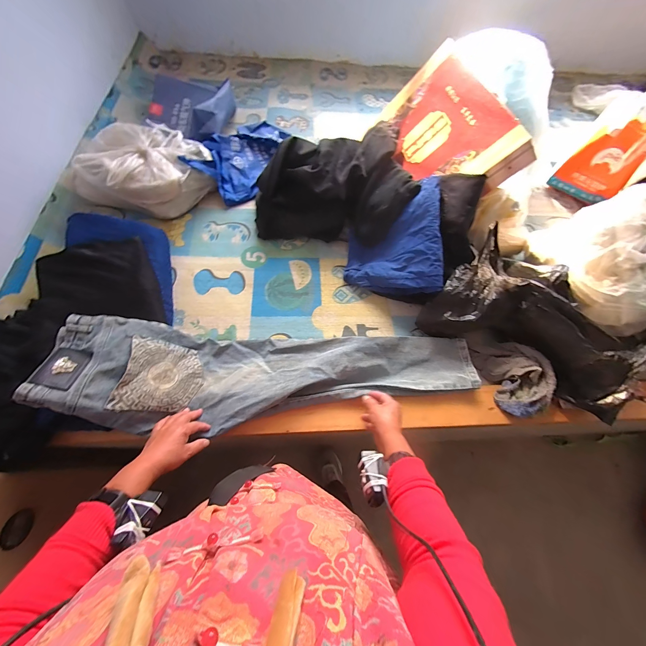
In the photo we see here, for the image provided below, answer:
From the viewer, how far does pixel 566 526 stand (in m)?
1.237

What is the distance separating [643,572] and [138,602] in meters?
1.891

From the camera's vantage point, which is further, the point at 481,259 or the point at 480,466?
the point at 480,466

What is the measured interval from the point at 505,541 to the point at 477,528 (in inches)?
4.70

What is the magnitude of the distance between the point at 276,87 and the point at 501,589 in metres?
2.485

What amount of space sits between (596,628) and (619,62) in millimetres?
2787

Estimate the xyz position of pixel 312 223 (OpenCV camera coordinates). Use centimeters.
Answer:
(-3.2, -31.2, 86.4)

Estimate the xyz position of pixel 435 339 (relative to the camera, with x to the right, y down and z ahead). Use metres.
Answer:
(0.304, 0.046, 0.744)

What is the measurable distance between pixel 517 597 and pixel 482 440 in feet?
2.032

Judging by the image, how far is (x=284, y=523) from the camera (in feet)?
0.879

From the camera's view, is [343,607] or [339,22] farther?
[339,22]

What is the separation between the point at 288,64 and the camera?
4.524ft

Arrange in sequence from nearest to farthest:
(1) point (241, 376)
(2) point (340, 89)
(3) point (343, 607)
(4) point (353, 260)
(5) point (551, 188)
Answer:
(3) point (343, 607) < (1) point (241, 376) < (4) point (353, 260) < (5) point (551, 188) < (2) point (340, 89)

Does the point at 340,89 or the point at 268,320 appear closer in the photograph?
the point at 268,320

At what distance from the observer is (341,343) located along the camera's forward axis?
68.6 cm

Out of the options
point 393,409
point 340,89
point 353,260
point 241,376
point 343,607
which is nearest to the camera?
point 343,607

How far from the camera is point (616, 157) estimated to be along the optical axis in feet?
2.923

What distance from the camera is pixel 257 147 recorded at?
1.054m

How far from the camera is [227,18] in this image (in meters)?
1.371

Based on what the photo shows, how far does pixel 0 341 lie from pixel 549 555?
6.645 feet

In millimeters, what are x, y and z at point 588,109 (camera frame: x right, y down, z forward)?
(1326, -1069, 1381)

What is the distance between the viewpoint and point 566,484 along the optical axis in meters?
1.297

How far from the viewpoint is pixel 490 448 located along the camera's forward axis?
4.583 ft
